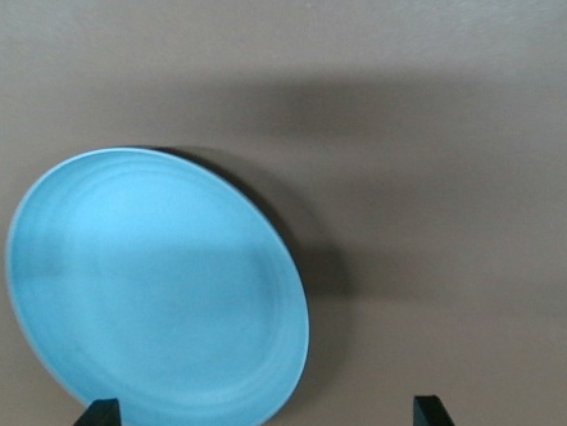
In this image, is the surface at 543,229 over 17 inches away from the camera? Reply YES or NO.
NO.
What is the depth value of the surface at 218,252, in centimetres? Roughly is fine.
The surface at 218,252 has a depth from the camera of 31 centimetres.
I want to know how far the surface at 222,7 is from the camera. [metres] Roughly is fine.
The distance between the lens and the surface at 222,7 is 0.27 metres.
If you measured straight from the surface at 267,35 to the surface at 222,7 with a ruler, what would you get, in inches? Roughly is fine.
The surface at 222,7 lies at a distance from the surface at 267,35 of about 1 inch.
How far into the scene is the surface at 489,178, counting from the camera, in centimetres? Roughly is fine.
The surface at 489,178 lies at roughly 26 centimetres from the camera.
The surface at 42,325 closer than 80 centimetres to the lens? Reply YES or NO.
YES.
